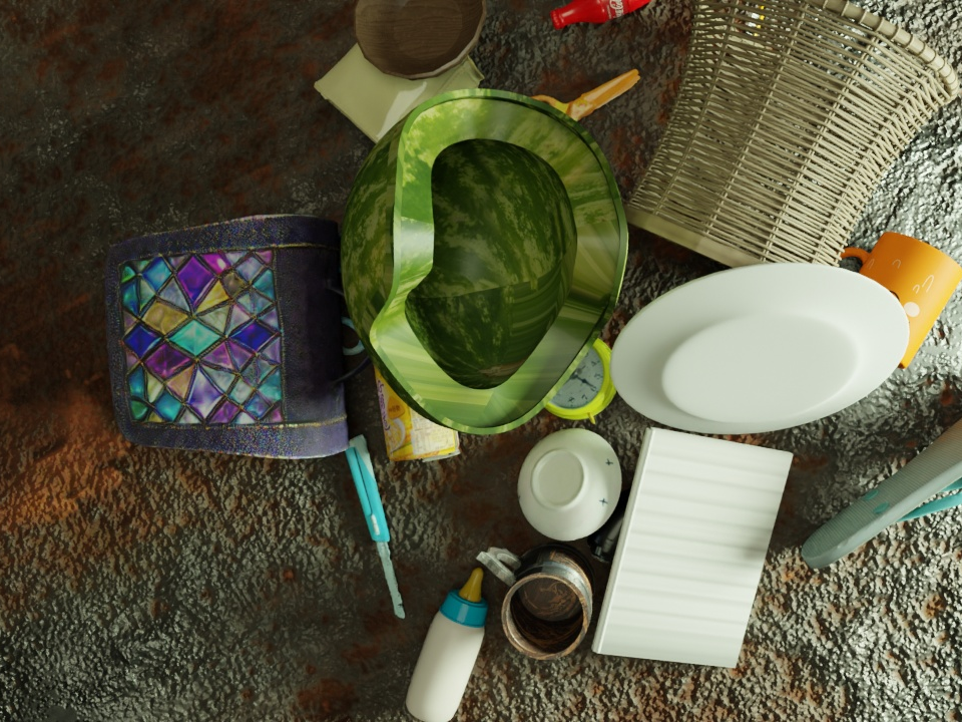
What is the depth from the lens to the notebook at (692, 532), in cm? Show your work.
Edges: (720, 439), (663, 661)
Real size across the view: about 20.7 cm
Size in pixels = sqrt((720 - 663)^2 + (661 - 439)^2) = 229 px
Focal length: about 920 px
Depth = focal length * real size / size in pixels = 920 * 20.7 / 229 = 83.2 cm
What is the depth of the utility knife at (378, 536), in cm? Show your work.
Edges: (352, 438), (404, 616)
Real size across the view: about 17.7 cm
Size in pixels = sqrt((404 - 352)^2 + (616 - 438)^2) = 185 px
Depth = focal length * real size / size in pixels = 920 * 17.7 / 185 = 88.0 cm
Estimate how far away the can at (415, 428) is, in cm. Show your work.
Edges: (376, 370), (457, 455)
Real size across the view: about 10.7 cm
Size in pixels = sqrt((457 - 376)^2 + (455 - 370)^2) = 117 px
Depth = focal length * real size / size in pixels = 920 * 10.7 / 117 = 84.1 cm
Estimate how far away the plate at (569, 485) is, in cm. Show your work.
Edges: (567, 428), (567, 541)
Real size across the view: about 10.3 cm
Size in pixels = 541 - 428 = 113 px
Depth = focal length * real size / size in pixels = 920 * 10.3 / 113 = 83.9 cm
